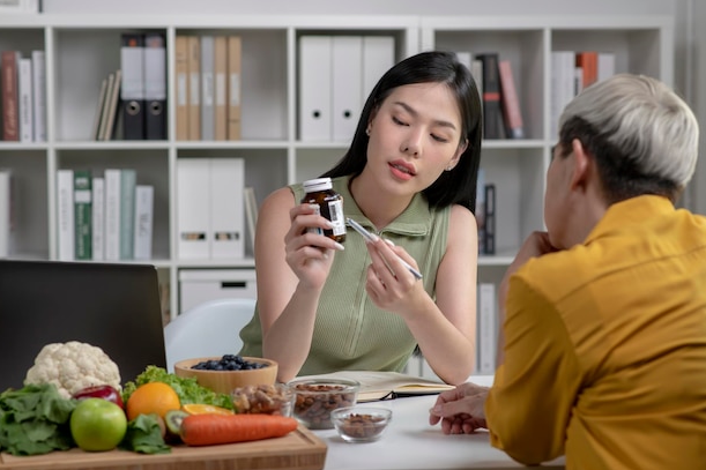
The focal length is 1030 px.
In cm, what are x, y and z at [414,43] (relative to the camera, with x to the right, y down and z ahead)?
(22, -69, 371)

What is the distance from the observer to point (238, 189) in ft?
12.3

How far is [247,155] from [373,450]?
2660 millimetres

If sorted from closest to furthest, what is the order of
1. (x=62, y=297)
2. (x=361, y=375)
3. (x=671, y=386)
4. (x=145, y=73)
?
(x=671, y=386) < (x=62, y=297) < (x=361, y=375) < (x=145, y=73)

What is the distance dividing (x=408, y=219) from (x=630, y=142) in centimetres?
96

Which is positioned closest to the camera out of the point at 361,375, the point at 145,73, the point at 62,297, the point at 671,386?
the point at 671,386

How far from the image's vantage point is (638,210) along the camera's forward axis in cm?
134

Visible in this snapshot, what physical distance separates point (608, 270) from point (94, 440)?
70 cm

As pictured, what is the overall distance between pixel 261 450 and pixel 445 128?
0.98 metres

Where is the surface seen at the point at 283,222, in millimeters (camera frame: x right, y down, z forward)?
(-146, -27, 2172)

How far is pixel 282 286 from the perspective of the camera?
212 centimetres

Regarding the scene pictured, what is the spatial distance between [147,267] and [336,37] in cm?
216

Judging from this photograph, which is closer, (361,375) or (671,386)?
(671,386)

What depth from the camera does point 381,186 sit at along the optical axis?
6.98 ft

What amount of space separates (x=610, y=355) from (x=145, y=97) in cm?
274

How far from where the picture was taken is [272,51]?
3.98 metres

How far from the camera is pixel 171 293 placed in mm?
3696

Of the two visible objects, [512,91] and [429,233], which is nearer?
[429,233]

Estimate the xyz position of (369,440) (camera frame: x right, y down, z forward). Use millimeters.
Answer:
(24, 302, 1511)

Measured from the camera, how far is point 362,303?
218 centimetres

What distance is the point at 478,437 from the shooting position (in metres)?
1.57

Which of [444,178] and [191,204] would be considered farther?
[191,204]

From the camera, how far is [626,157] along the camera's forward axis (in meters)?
1.36
